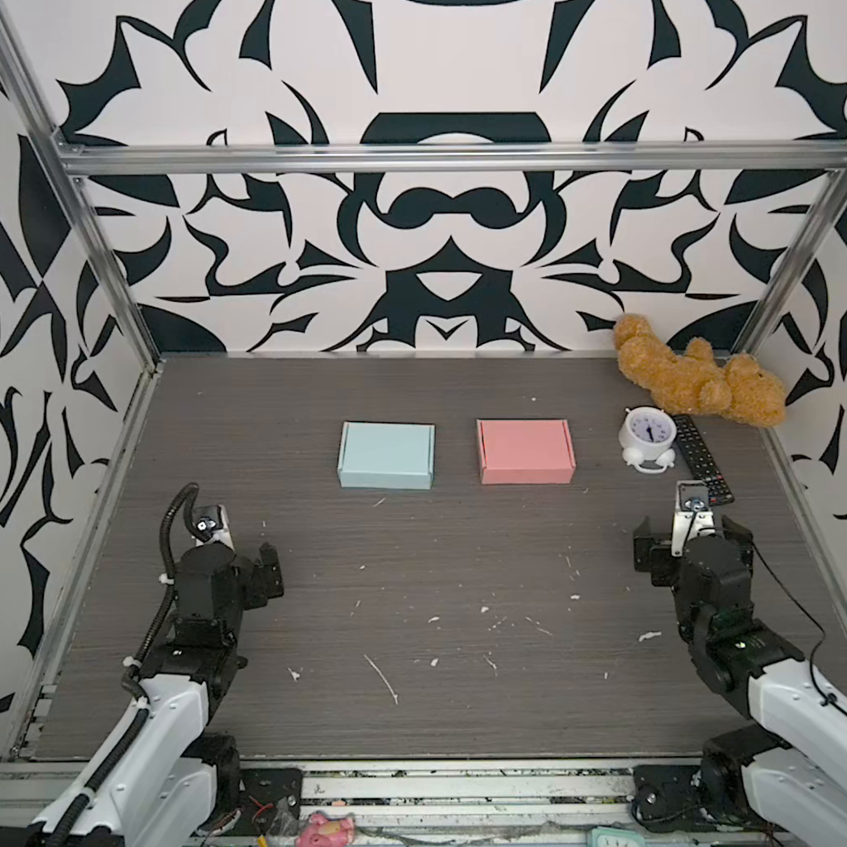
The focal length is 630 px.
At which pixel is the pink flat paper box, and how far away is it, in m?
(509, 452), 1.048 m
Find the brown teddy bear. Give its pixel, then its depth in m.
(692, 380), 1.087 m
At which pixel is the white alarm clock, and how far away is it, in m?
(648, 433), 1.093 m
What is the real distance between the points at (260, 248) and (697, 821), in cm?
105.1
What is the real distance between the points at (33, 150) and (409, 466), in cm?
73.4
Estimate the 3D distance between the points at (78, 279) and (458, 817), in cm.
99.1
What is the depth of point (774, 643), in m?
0.634
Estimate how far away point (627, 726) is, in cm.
81.5
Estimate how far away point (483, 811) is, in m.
0.752
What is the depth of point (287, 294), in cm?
117.3
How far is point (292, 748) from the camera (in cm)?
79.8
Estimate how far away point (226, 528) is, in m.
0.789
